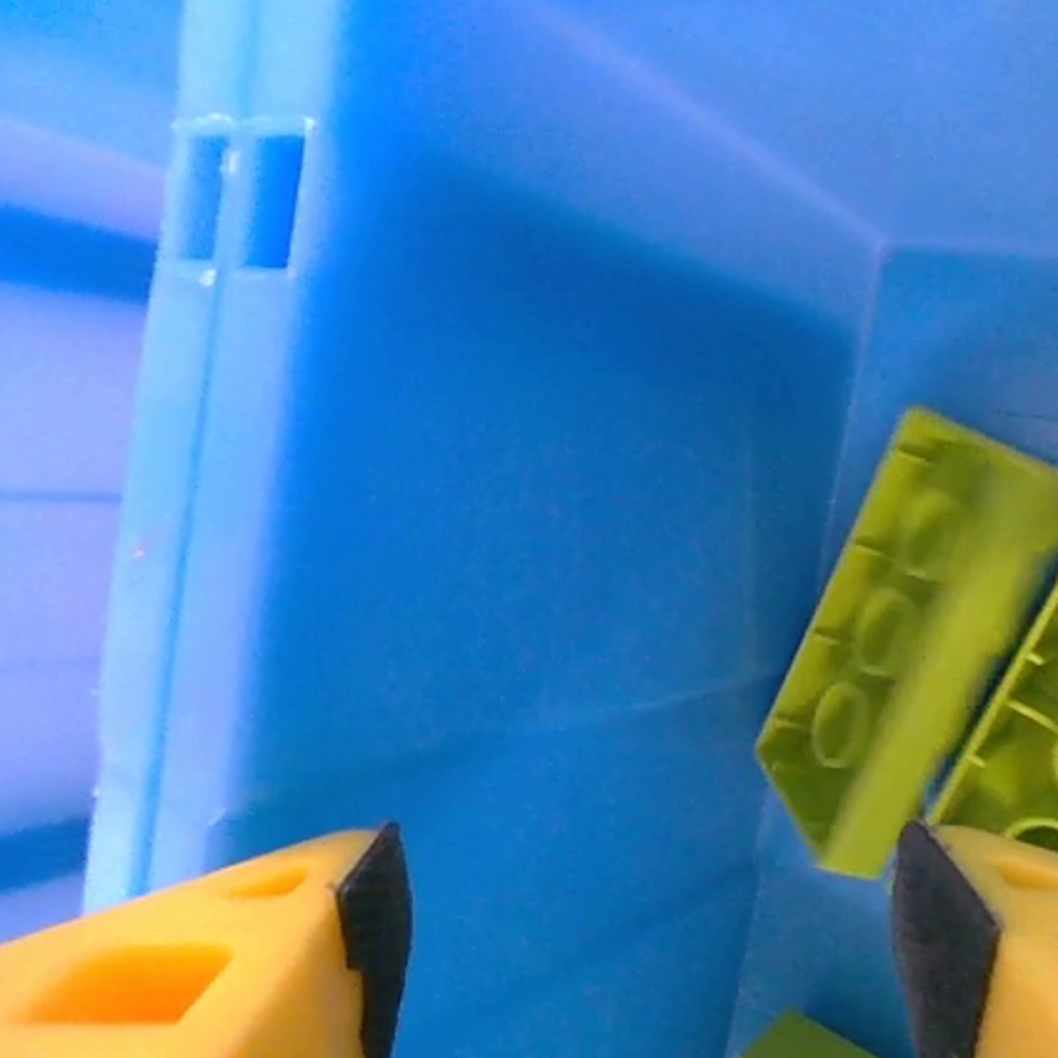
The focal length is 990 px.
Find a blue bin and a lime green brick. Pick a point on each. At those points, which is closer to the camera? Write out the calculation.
Blue bin: at (546, 408), depth ≈ 11.0 cm
Lime green brick: at (909, 644), depth ≈ 14.1 cm
Comparison: 11.0 < 14.1
Answer: blue bin
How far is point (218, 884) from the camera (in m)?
0.077
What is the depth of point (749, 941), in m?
0.171
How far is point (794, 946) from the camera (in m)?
0.167
